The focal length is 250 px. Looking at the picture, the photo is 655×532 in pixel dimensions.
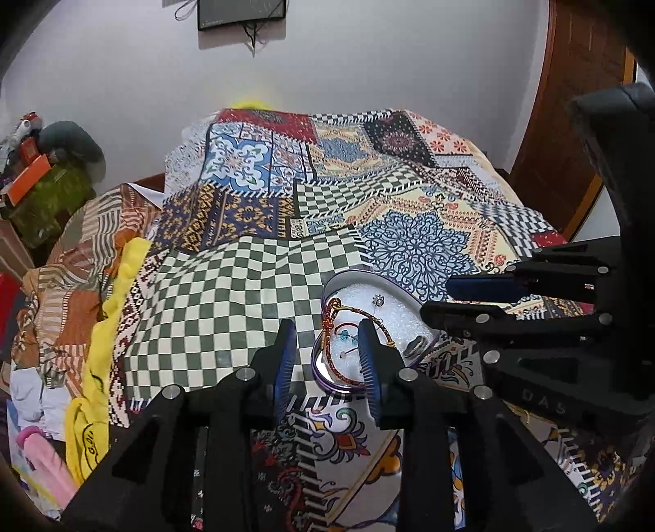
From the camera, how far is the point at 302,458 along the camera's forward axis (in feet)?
0.44

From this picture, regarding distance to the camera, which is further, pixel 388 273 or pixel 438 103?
pixel 438 103

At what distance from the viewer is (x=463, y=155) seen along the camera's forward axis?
550 millimetres

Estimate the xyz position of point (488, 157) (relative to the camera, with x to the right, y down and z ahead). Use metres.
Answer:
(1.325, -0.877, 1.639)

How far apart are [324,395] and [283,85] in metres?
1.31

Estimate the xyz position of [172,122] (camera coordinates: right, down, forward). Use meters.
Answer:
(-0.796, -0.724, 0.953)

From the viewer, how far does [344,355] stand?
0.18 metres

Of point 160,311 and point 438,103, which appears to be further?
point 438,103

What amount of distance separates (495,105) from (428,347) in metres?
2.00

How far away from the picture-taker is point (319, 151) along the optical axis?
51.6cm

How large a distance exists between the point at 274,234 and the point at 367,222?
11.5 centimetres

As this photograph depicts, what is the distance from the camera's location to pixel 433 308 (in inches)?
5.31

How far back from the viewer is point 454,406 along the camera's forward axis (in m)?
0.06

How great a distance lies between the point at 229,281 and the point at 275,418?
0.591 feet

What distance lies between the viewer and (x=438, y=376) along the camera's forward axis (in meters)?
0.17

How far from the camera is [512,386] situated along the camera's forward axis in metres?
0.07

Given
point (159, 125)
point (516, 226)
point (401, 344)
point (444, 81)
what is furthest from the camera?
point (444, 81)
